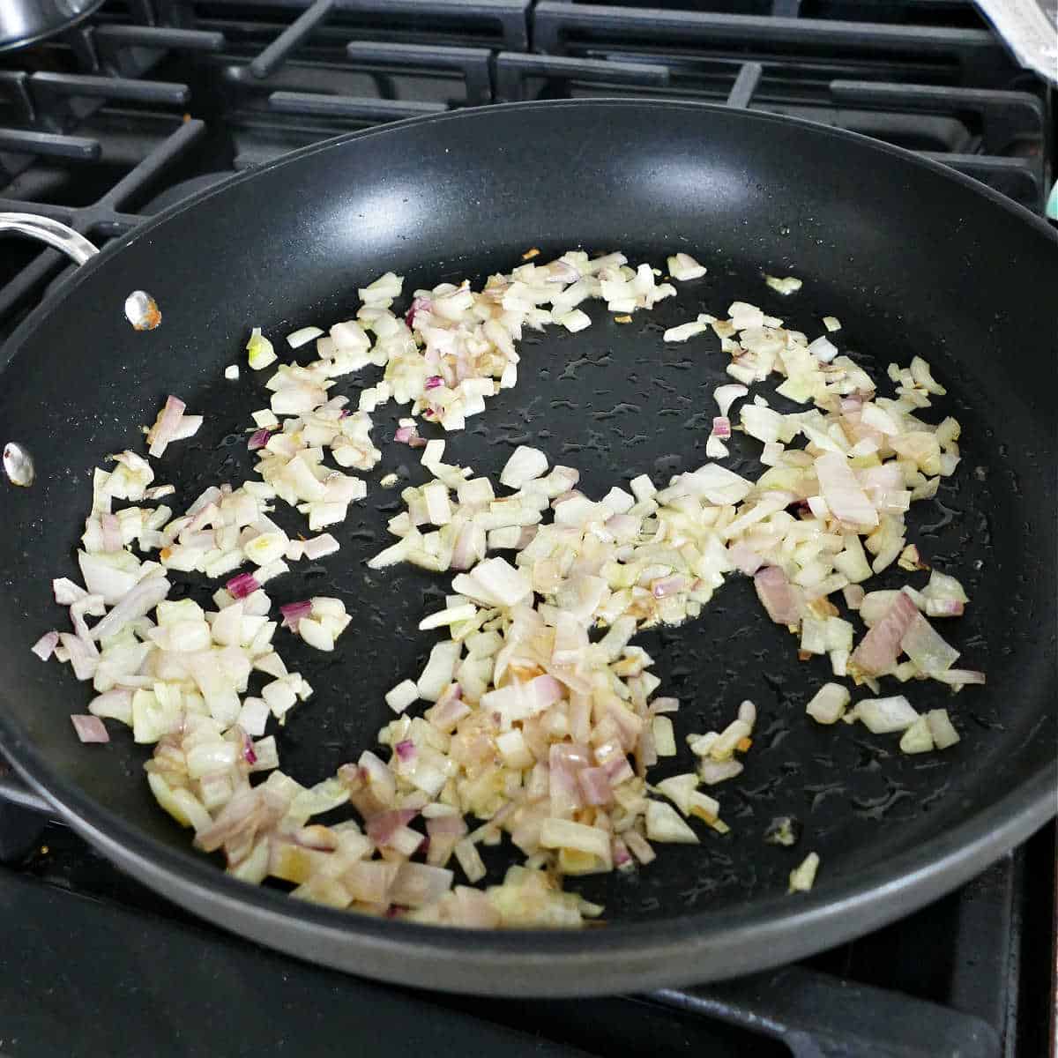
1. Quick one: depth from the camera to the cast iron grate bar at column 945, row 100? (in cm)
58.9 cm
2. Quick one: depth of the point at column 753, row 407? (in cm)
52.4 cm
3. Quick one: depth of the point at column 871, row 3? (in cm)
65.8 cm
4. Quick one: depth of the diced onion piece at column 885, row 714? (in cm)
43.6 cm
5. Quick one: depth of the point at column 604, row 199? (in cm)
59.2 cm
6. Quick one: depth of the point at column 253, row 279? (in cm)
56.7 cm
